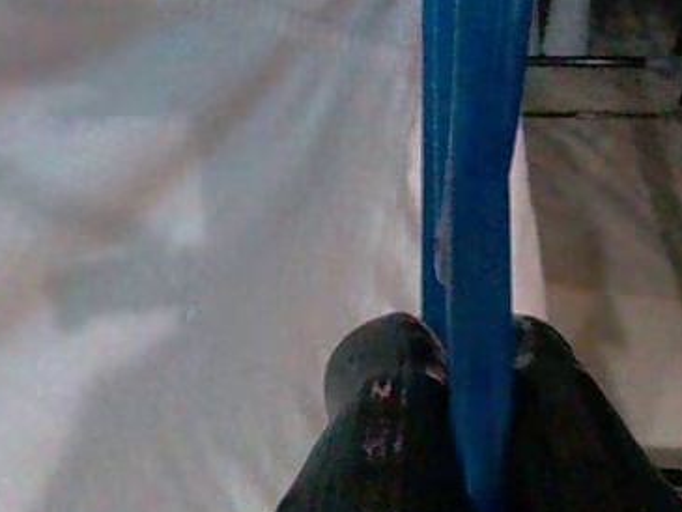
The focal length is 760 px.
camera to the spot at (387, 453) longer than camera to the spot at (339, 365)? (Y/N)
N
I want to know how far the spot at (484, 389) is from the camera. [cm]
6.7 cm
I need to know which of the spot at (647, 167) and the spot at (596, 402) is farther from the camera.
The spot at (647, 167)
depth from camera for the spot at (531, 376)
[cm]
7.1 cm
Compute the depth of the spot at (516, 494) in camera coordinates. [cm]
6.3 cm
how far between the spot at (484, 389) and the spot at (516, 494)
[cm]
1.0 cm
